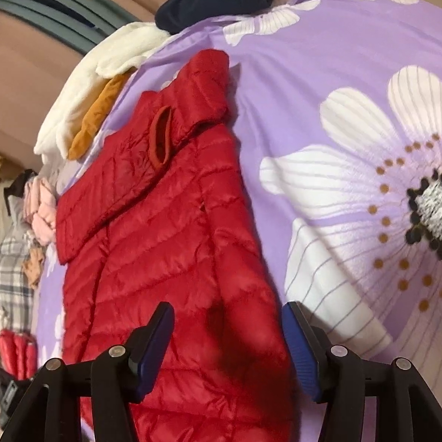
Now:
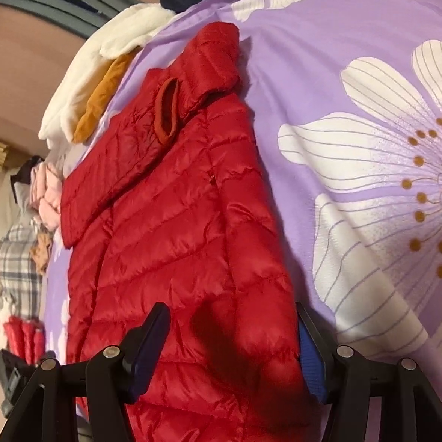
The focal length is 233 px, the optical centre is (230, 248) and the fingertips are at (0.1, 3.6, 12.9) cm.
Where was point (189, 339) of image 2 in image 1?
[183, 348]
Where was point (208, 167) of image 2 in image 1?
[198, 194]
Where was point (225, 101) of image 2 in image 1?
[214, 131]
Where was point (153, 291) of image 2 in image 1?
[149, 306]
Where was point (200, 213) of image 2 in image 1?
[191, 236]
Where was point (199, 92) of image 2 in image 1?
[191, 122]
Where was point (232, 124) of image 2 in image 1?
[220, 155]
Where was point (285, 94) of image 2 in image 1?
[269, 126]
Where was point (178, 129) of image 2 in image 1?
[171, 157]
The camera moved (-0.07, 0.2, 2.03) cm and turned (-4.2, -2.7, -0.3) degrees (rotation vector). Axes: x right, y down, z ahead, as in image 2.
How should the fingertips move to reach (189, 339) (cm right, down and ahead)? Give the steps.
Match in image 1: (183, 348)
Lens distortion: too large to triangulate
Estimated depth ≈ 12.9 cm
Right of the camera ≈ -2.4 cm
Down from the camera ≈ 5.4 cm
From the fingertips = (right, down, depth) - fingertips = (-2.4, 5.4, 12.9) - (0.1, 3.6, 12.9) = (-2.5, 1.8, 0.0) cm
Between the fingers? maybe
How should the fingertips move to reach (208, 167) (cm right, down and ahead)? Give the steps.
Match in image 1: (198, 194)
Lens distortion: too large to triangulate
Estimated depth ≈ 15.7 cm
Right of the camera ≈ -1.5 cm
Down from the camera ≈ -5.7 cm
From the fingertips = (right, down, depth) - fingertips = (-1.5, -5.7, 15.7) - (0.1, 3.6, 12.9) = (-1.6, -9.3, 2.8) cm
Between the fingers? no
